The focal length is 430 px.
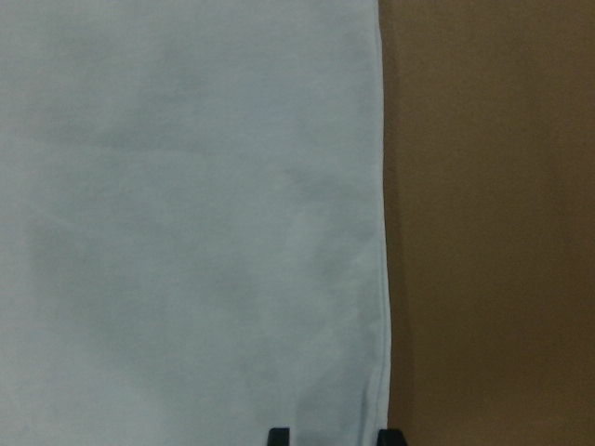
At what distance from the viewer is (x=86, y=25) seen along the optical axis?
15.9cm

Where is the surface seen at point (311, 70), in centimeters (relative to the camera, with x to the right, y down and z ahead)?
(0.5, -5.6, 15.9)

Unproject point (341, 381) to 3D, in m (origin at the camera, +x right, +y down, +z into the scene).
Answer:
(0.016, 0.059, 0.158)

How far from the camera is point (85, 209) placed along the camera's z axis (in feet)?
0.520

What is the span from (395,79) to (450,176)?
41 mm

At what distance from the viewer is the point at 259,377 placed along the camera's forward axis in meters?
0.158

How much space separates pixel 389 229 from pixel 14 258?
0.455ft

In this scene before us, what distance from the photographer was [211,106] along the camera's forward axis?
0.521ft

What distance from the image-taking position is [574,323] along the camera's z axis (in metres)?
0.158

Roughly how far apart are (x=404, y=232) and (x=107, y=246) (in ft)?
0.360

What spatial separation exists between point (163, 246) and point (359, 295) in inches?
2.93

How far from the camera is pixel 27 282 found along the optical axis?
6.23 inches

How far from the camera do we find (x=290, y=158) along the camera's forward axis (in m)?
0.159

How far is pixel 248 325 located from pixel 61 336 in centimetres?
6.9

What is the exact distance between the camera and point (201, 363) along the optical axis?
158 mm

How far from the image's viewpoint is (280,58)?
15.9cm

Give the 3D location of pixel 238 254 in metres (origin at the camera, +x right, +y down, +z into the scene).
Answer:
(-0.022, 0.012, 0.158)

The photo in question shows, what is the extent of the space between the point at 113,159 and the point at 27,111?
3.7 centimetres
